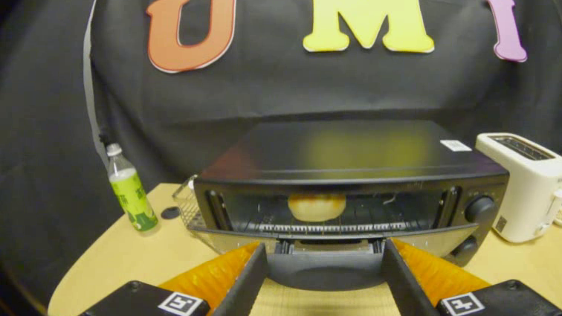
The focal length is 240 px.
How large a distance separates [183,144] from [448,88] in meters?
0.70

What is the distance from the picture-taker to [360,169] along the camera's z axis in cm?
20.5

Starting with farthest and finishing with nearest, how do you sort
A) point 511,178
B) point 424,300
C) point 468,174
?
point 511,178
point 468,174
point 424,300

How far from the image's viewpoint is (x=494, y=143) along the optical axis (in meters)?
0.28

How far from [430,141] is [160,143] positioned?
24.88 inches

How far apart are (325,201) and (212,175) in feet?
0.36

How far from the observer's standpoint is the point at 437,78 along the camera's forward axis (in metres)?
0.46

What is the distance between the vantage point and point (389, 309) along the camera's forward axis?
20.9 centimetres

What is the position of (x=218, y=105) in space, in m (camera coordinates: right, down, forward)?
(-0.154, -0.140, 0.552)

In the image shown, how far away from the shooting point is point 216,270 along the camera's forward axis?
4.34 inches

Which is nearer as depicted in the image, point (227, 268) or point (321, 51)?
point (227, 268)

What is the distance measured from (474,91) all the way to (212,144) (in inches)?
27.87

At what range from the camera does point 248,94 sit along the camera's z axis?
54.0cm

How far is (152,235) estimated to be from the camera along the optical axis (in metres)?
0.40

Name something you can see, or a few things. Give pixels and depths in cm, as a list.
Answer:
- oven [350,177]: 19.6 cm

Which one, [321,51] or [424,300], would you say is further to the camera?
[321,51]

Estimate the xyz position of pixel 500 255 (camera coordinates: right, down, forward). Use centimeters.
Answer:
(32.6, 18.4, 21.7)

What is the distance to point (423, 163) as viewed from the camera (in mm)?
200
